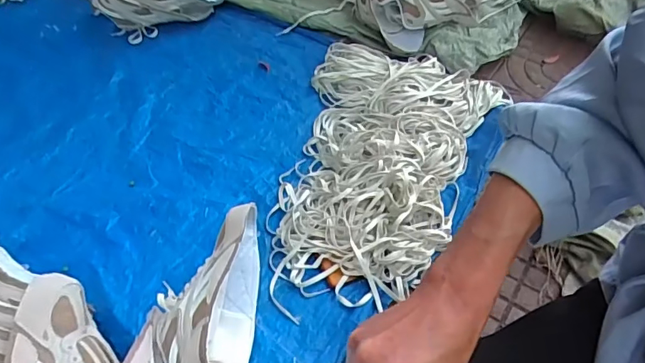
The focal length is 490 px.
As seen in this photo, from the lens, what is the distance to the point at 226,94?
43.88 inches

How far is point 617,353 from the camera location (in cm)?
32.7

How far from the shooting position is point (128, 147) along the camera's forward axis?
101.8 centimetres

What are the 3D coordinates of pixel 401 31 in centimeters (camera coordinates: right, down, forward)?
(19.8, -37.1, 117.5)

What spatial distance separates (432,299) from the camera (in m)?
0.307

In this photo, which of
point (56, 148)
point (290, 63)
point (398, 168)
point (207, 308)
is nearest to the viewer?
point (207, 308)

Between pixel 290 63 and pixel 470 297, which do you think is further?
pixel 290 63

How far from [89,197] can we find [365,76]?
592 millimetres

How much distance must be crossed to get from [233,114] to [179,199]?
0.804 feet

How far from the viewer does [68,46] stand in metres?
1.215

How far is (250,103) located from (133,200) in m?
0.321

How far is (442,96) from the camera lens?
1.001 meters

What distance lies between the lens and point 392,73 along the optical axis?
1050 mm

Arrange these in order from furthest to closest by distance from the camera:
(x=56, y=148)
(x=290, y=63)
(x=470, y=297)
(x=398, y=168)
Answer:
1. (x=290, y=63)
2. (x=56, y=148)
3. (x=398, y=168)
4. (x=470, y=297)

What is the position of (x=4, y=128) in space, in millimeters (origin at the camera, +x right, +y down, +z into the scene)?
(-641, -109, 1065)

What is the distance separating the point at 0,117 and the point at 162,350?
0.719 metres

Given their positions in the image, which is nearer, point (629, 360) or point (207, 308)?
point (629, 360)

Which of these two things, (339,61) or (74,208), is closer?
(74,208)

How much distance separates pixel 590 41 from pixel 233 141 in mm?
915

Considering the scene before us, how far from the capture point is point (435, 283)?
0.317 metres

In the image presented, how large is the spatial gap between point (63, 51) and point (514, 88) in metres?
1.058

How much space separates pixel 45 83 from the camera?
1158 millimetres

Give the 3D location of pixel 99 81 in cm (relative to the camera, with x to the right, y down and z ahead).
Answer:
(-49.2, -22.5, 114.5)
